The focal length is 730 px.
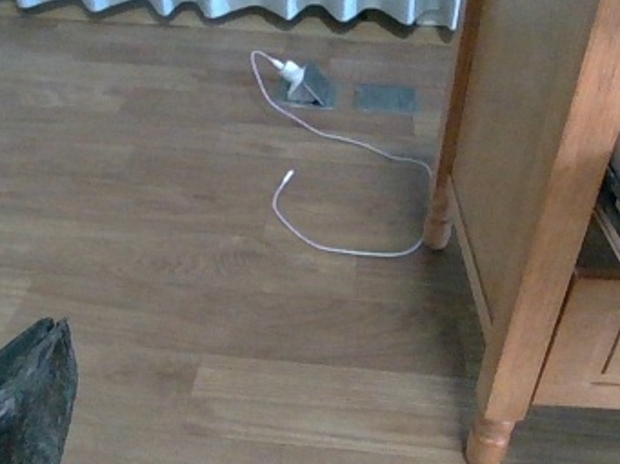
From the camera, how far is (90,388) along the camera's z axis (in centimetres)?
79.1

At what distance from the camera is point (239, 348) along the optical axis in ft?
2.800

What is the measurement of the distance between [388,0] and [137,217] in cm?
89.9

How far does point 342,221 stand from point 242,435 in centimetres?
40.6

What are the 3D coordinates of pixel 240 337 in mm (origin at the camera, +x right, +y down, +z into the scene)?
(-83, 125, 868)

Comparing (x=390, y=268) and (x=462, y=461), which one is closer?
(x=462, y=461)

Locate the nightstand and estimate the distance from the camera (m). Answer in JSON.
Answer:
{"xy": [528, 84], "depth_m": 0.567}

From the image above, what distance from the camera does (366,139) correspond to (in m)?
1.273

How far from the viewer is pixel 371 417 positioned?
78.0 cm

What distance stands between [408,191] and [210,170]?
12.50 inches

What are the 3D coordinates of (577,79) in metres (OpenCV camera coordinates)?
(0.167, -0.096, 0.455)

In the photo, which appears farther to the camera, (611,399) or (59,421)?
(611,399)

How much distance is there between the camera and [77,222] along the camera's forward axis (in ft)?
3.370

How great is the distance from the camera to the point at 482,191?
2.430 feet

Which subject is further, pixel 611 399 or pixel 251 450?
pixel 251 450

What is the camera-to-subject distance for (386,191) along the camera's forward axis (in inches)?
44.83

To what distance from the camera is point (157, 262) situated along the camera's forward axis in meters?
0.968

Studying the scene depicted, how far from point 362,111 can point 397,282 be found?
491mm
